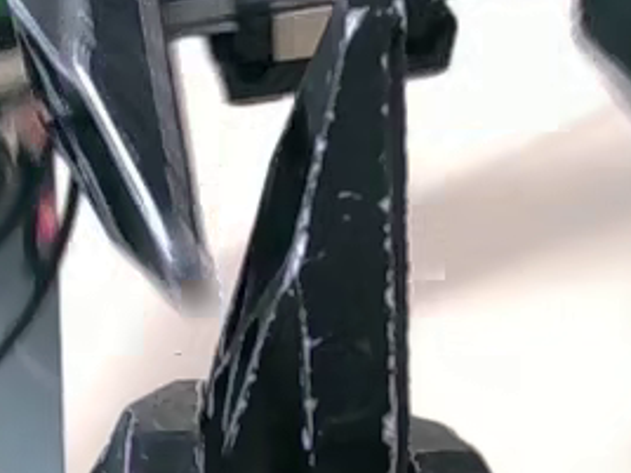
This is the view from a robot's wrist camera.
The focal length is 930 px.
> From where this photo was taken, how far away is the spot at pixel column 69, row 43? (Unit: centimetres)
9.5
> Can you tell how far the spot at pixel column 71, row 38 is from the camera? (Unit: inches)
3.7
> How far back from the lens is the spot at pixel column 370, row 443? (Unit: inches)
2.6
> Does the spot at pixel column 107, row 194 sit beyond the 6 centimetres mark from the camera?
Yes
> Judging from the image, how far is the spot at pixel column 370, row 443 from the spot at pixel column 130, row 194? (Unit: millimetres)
32
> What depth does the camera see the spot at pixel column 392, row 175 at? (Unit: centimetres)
6.9
